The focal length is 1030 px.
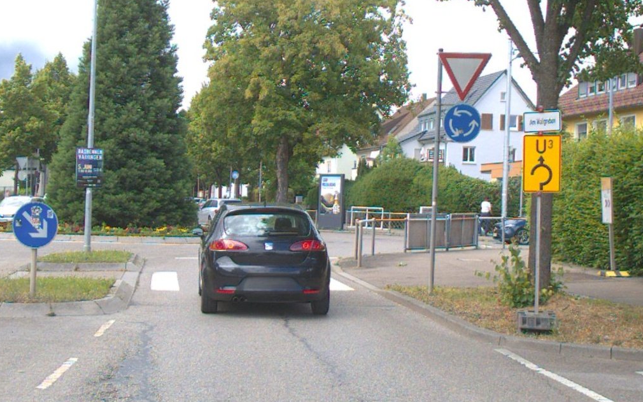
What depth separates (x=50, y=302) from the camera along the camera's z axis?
13.0m

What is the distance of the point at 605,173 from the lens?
21.1m

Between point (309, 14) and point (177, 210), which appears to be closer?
point (177, 210)

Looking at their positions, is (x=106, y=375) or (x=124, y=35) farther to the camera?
(x=124, y=35)

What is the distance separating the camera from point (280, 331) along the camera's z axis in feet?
38.9

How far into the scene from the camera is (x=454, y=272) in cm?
2055

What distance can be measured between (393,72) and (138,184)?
92.3ft

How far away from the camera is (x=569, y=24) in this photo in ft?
45.5

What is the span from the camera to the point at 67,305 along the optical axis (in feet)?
42.9

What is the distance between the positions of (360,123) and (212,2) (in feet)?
36.3

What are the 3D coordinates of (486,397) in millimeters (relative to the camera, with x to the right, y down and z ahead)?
(1295, 1473, 8189)

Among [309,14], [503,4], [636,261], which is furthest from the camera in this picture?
[309,14]

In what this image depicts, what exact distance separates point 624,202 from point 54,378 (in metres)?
14.2

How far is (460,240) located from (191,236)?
371 inches

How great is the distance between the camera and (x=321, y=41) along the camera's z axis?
56.0 metres

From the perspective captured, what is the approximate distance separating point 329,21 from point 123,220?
26.2m

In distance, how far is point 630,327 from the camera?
1212 cm

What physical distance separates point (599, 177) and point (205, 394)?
14769mm

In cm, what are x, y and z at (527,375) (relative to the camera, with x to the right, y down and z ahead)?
(182, 148, 925)

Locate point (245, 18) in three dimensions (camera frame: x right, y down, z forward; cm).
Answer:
(-450, -1028, 6062)

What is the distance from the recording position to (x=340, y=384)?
8549 mm

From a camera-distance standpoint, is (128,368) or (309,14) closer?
(128,368)

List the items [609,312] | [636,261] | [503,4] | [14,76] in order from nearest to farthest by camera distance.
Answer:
[609,312] → [503,4] → [636,261] → [14,76]
